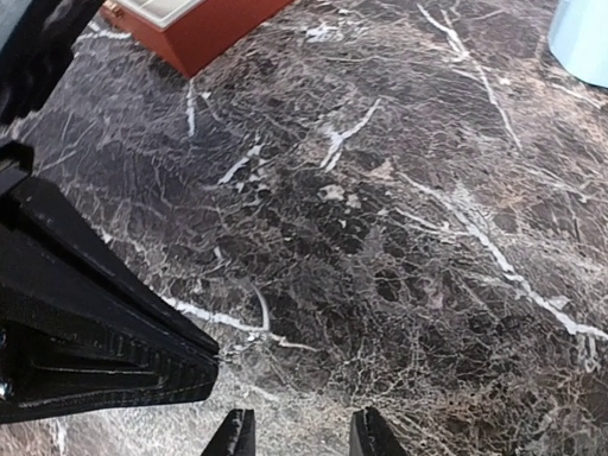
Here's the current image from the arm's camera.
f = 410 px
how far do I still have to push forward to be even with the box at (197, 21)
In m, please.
0.278 m
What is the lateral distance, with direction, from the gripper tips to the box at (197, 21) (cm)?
Left: 8.6 cm
